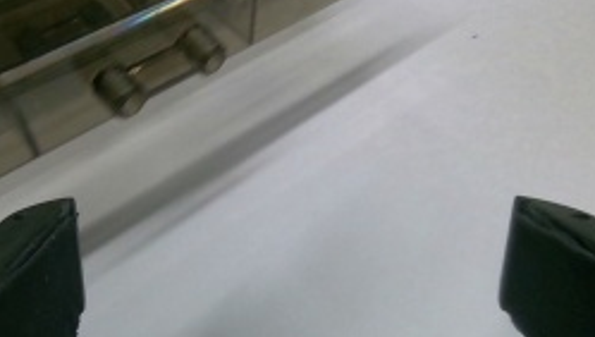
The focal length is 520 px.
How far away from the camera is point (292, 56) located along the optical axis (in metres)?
0.21

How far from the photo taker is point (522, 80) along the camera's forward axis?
0.716 feet

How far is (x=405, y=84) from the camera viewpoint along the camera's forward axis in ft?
0.69

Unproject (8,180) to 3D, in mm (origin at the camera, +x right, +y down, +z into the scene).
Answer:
(-95, 4, 160)

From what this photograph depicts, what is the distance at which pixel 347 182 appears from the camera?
0.18 metres

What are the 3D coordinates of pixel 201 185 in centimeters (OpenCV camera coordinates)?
(-3.2, 0.6, 16.9)

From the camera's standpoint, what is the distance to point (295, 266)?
0.15 metres

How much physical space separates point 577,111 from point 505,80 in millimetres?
28

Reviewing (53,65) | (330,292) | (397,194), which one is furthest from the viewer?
(397,194)

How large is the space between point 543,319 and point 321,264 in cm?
7.5

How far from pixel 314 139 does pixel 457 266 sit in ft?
0.21

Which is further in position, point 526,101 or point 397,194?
point 526,101

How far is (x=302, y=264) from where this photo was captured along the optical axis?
0.509 feet

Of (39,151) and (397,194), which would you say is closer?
(39,151)

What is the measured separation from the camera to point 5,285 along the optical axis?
63mm

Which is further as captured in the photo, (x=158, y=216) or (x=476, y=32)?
(x=476, y=32)

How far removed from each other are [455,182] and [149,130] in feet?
0.35

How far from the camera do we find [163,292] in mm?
144

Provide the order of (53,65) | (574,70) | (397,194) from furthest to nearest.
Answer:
(574,70), (397,194), (53,65)

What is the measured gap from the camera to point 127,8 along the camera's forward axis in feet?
0.63

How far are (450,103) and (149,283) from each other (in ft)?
0.43

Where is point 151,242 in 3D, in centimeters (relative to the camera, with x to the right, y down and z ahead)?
(-4.5, 2.3, 15.3)

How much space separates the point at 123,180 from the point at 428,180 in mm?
102
